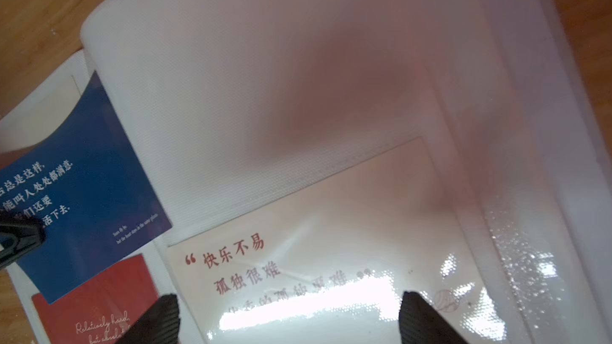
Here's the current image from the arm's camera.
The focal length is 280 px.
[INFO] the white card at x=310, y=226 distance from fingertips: 0.05m
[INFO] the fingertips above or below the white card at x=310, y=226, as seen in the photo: below
